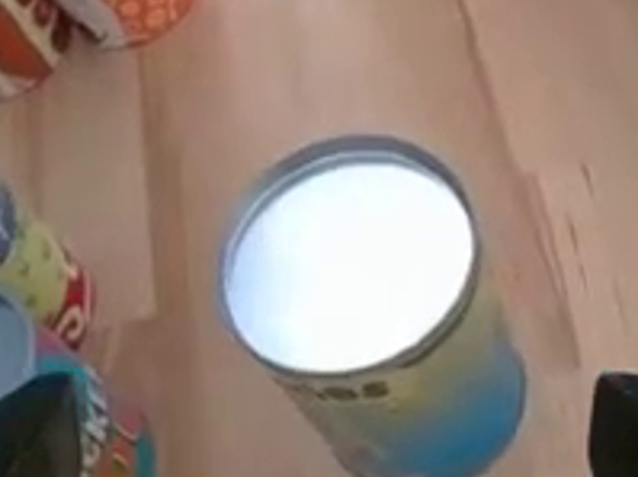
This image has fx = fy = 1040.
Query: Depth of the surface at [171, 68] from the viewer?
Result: 17.3 inches
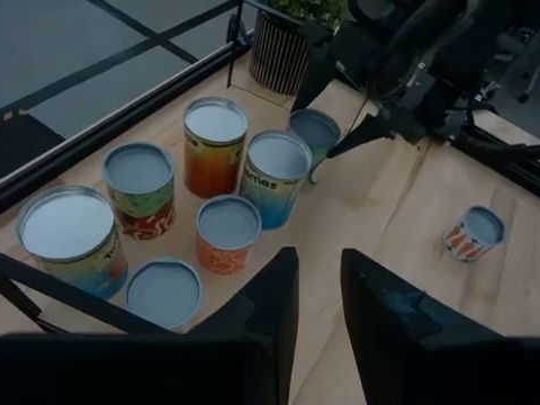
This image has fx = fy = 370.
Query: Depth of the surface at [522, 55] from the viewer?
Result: 98.5 inches
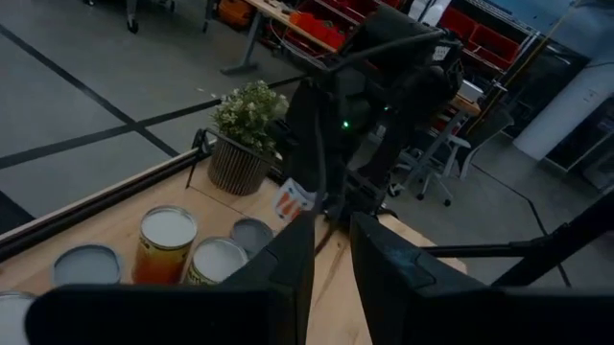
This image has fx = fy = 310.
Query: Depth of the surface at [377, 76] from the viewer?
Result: 12.1 inches
